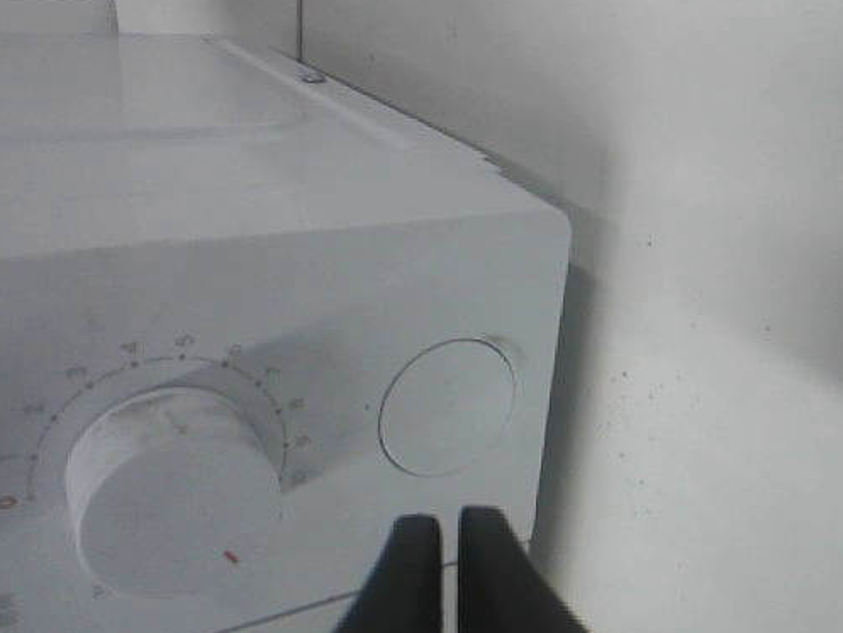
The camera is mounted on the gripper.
Query: 8 cm: is the round button at [446, 406] wider than that?
Result: nope
